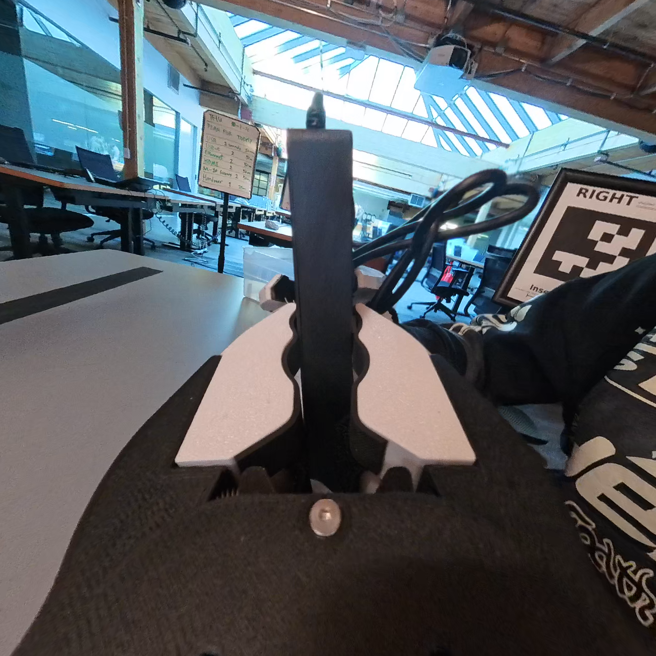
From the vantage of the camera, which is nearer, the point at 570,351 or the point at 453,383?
the point at 453,383

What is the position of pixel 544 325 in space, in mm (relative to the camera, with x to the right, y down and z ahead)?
(263, -3, 335)

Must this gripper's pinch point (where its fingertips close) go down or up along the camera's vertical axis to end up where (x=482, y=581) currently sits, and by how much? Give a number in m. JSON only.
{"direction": "down", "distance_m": 0.048}

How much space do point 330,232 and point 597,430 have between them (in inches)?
12.95

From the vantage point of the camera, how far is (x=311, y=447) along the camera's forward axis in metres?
0.119

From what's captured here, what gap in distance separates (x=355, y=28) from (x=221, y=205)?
8.770 feet

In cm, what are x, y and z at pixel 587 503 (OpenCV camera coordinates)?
(23.0, 15.6, 24.5)

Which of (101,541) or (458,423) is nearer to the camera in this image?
(101,541)

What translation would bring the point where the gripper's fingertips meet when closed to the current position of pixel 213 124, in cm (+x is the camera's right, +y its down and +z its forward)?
(-52.6, -92.2, 111.7)

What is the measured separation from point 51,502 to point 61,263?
543 millimetres

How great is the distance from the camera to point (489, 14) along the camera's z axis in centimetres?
305.5

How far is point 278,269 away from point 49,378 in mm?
350

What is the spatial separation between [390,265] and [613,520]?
2.013 meters

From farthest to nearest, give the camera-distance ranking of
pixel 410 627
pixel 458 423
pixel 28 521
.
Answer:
pixel 28 521, pixel 458 423, pixel 410 627

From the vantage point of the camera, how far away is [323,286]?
0.313 ft

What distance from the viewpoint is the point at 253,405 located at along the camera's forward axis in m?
0.076

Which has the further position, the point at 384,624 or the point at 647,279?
the point at 647,279

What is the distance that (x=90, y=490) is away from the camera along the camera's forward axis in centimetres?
17.3

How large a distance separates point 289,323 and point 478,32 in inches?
192.77

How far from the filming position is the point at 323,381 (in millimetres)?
110

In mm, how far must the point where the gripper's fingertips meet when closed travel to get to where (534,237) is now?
654

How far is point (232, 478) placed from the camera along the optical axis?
0.063 meters

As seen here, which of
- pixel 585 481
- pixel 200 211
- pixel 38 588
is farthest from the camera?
pixel 200 211

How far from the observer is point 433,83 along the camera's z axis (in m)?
3.151

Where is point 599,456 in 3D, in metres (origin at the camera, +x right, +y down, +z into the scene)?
(0.244, 0.116, 0.248)

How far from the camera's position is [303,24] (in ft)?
10.521

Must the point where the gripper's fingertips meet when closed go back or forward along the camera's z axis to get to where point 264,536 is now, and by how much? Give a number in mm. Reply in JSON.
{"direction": "back", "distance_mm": 97}
